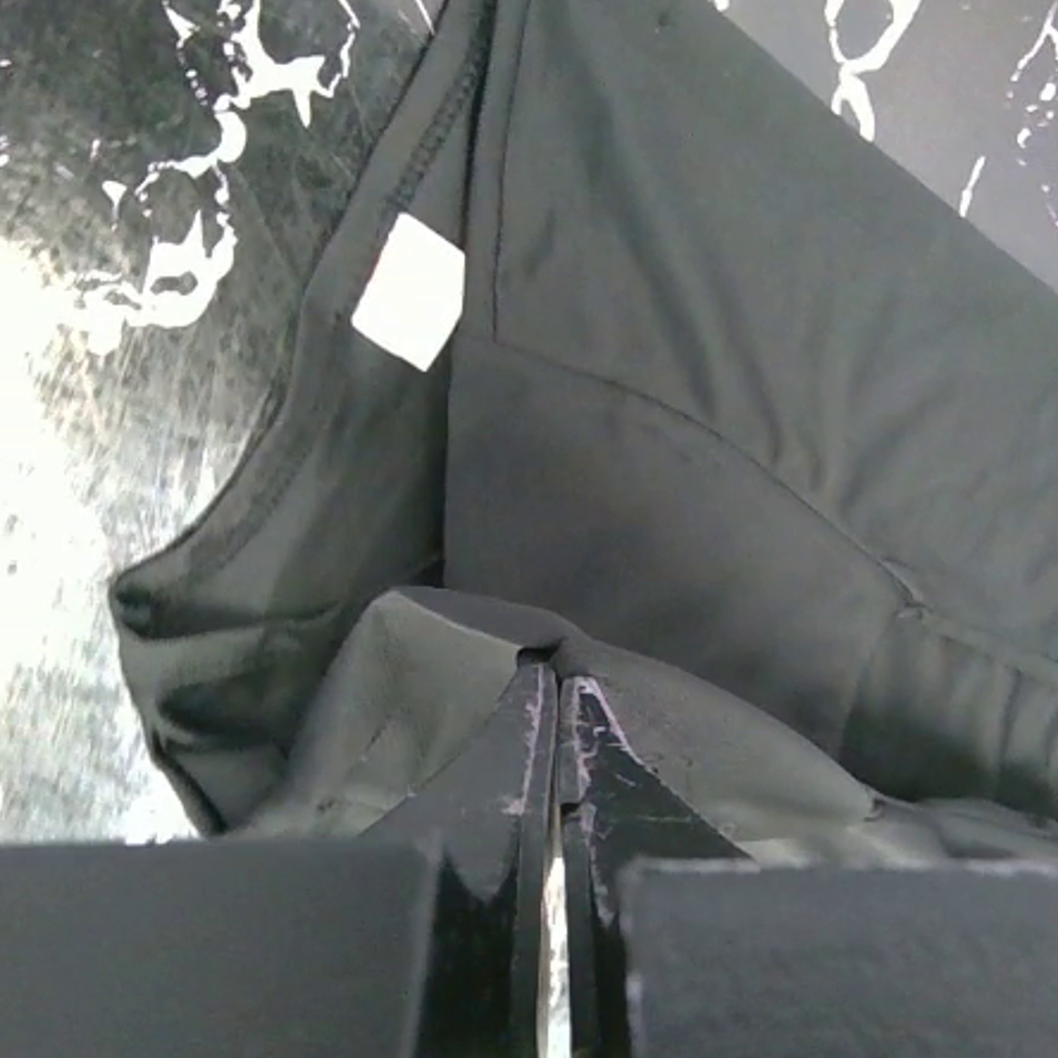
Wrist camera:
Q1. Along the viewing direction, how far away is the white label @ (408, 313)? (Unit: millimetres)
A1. 240 mm

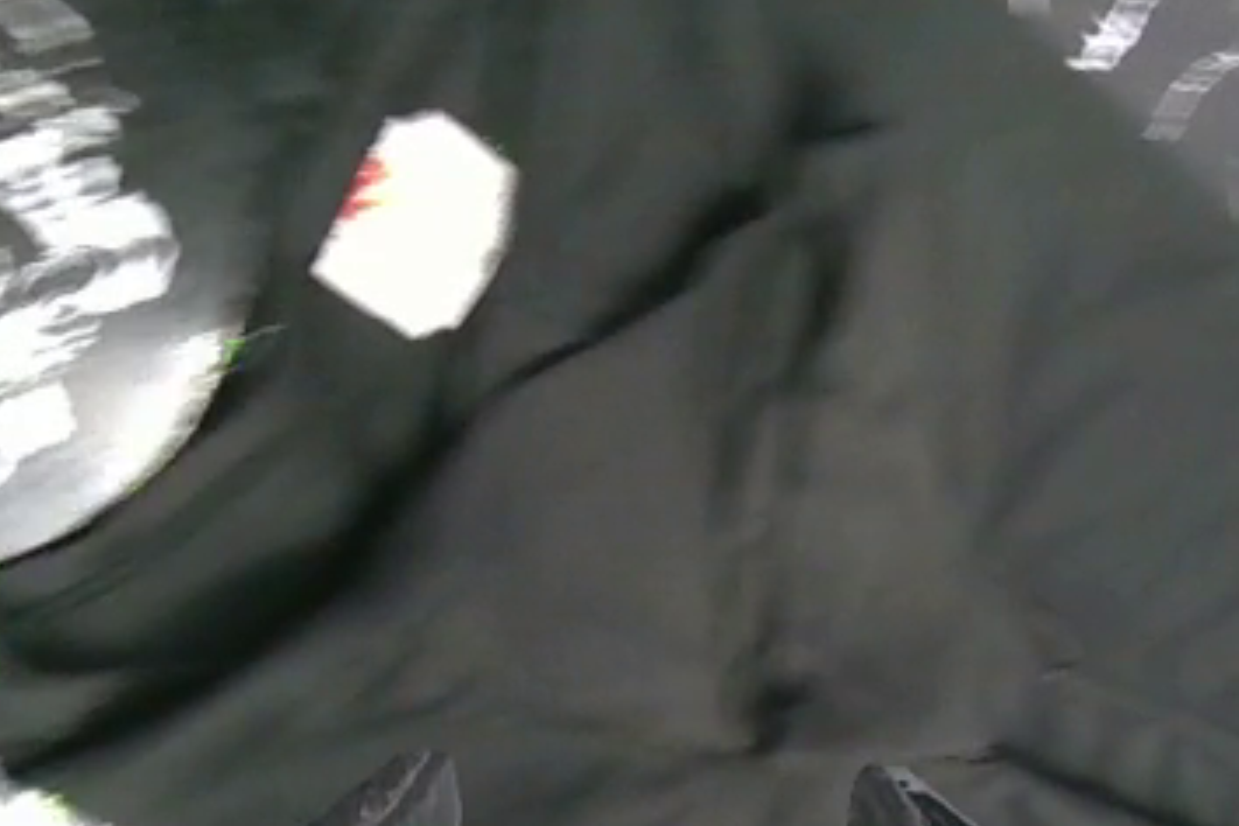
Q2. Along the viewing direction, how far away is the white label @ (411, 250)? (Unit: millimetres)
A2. 245 mm

